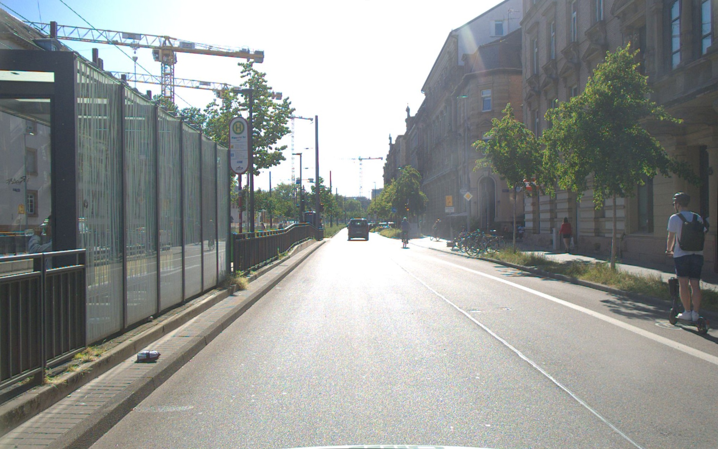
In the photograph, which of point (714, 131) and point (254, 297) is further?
point (714, 131)

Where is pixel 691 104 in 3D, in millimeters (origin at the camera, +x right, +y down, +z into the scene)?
(8722, -2969, 16142)

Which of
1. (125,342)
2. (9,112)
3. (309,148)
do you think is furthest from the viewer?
(309,148)

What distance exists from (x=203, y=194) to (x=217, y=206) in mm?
1075

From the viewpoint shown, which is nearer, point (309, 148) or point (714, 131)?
point (714, 131)

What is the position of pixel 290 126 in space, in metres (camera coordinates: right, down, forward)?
(-2.34, -2.79, 18.80)

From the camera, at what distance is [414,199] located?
64.7 meters

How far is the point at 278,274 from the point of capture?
16292 mm

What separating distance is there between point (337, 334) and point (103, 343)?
10.3 ft

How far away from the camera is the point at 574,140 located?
16588 mm

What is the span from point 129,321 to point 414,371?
322 cm

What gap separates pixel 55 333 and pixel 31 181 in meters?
49.2

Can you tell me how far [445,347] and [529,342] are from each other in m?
1.26

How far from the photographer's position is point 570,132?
646 inches

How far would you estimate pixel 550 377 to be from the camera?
6193 mm

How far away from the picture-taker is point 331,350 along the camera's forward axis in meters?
7.25

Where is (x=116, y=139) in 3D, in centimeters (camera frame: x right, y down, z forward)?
(-269, -84, 652)

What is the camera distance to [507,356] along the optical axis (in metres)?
7.16

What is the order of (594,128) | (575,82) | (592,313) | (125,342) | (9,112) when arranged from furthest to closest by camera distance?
1. (575,82)
2. (594,128)
3. (592,313)
4. (9,112)
5. (125,342)

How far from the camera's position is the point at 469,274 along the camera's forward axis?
61.2 feet

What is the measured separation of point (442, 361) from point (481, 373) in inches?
24.0

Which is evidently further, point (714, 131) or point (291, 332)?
point (714, 131)

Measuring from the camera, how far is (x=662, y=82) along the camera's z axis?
701 inches
